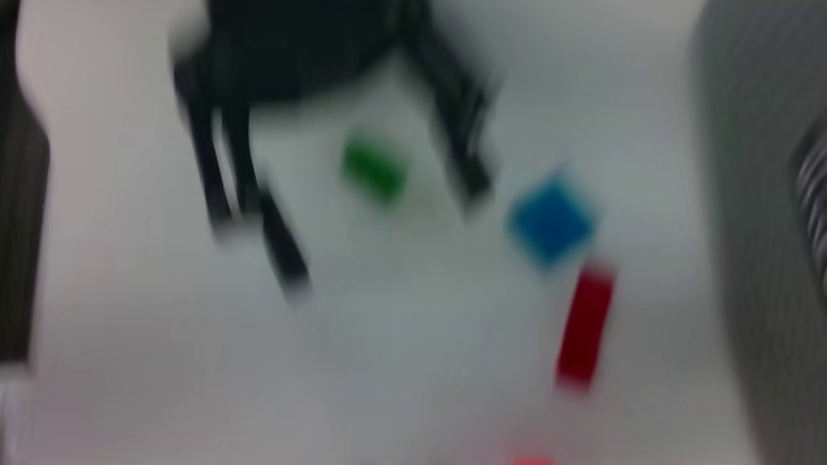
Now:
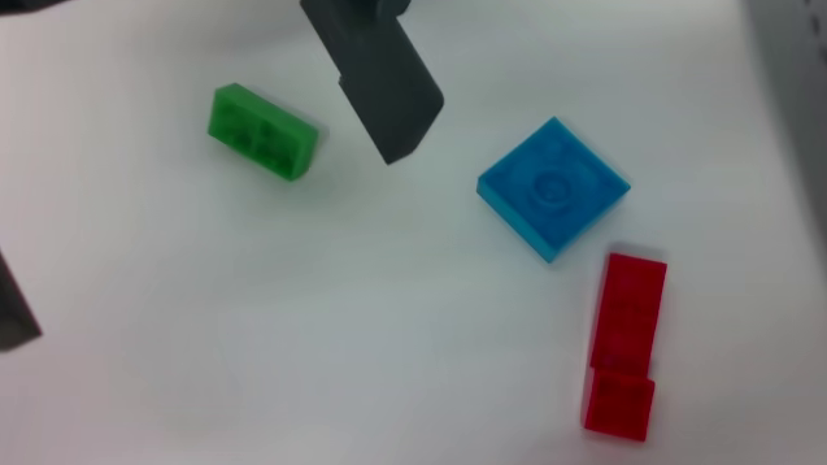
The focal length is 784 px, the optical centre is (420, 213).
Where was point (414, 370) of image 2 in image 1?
[459, 322]
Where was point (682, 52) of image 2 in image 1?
[647, 134]
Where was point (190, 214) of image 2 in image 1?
[327, 218]
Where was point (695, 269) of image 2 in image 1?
[638, 275]
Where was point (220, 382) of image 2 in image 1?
[343, 320]
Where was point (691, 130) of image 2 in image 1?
[646, 186]
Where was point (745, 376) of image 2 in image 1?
[660, 342]
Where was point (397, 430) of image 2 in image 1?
[447, 356]
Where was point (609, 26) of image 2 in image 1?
[601, 113]
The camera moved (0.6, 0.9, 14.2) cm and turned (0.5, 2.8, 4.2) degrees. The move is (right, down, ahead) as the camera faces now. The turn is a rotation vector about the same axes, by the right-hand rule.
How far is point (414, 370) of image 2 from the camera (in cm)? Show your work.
Same point in image 1: (459, 322)
Lens distortion: small
Corrected for the turn = (459, 322) rotated by (-0.5, -2.8, -4.2) degrees = (429, 327)
Shift in y = 327 - 370 = -43 px
Pixels from centre = 327 - 213 = 114 px
Depth = (focal length * move down - pixels from centre * move ahead) / shift = (784 * 0.9 - 114 * 14.2) / (-43) = (705.6 - 1618.8) / (-43) = -913.2 / (-43) = 21.2 cm
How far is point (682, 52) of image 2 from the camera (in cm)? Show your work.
Same point in image 1: (647, 134)
Lens distortion: small
Corrected for the turn = (647, 134) rotated by (-0.5, -2.8, -4.2) degrees = (600, 127)
Shift in x = 600 - 682 = -82 px
Pixels from centre = 600 - 420 = 180 px
Depth = (focal length * move right - pixels from centre * move ahead) / shift = (784 * 0.6 - 180 * 14.2) / (-82) = (470.4 - 2556) / (-82) = -2085.6 / (-82) = 25.4 cm
